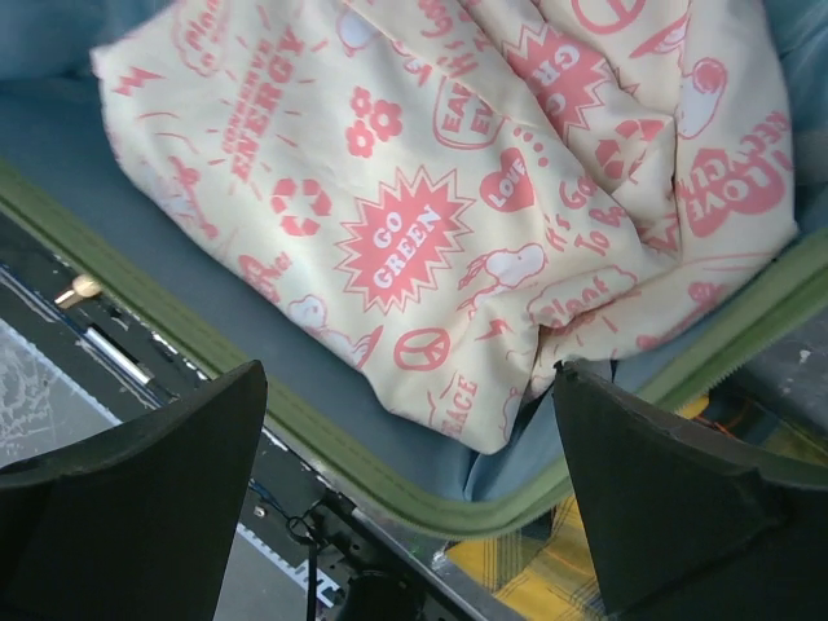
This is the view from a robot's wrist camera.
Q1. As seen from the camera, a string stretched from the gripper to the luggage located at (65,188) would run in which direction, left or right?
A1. left

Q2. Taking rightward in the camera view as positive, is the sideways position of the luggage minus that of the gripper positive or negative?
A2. negative

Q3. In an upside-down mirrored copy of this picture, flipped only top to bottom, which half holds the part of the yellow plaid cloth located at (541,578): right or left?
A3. right

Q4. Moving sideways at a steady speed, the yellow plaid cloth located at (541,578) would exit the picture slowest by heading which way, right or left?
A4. left

